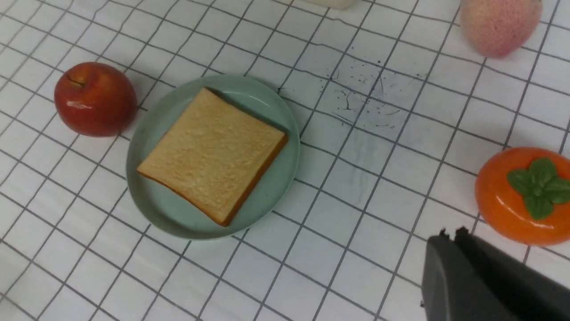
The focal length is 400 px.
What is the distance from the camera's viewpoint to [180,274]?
39.9cm

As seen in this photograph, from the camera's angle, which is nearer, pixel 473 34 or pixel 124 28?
pixel 473 34

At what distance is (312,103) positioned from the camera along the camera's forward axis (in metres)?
0.450

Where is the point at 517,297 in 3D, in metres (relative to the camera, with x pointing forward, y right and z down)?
(0.082, 0.045, 0.026)

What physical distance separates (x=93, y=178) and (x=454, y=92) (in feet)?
1.336

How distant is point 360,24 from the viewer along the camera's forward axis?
48.3cm

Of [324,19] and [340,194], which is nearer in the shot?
[340,194]

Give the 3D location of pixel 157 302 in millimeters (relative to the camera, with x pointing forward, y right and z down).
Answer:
(392, -132, 130)

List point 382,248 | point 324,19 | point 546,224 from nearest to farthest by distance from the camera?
point 546,224 < point 382,248 < point 324,19

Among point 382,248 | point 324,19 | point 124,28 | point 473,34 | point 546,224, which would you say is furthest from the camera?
point 124,28

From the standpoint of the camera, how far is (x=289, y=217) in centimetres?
40.4

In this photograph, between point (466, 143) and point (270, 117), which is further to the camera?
point (270, 117)

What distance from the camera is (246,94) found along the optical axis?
0.461m

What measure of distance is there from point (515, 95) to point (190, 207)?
355 mm

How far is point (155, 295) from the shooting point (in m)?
0.395

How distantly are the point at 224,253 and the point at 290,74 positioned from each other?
215 mm

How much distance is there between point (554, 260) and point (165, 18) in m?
0.516

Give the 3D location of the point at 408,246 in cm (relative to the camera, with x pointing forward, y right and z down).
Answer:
(37.7, 10.7, 7.3)

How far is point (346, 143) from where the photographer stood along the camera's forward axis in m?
0.425

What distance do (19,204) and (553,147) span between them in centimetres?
56.6

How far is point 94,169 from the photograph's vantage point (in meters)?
0.461

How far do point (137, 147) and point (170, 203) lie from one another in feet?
0.246

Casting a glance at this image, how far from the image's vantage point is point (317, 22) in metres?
0.494
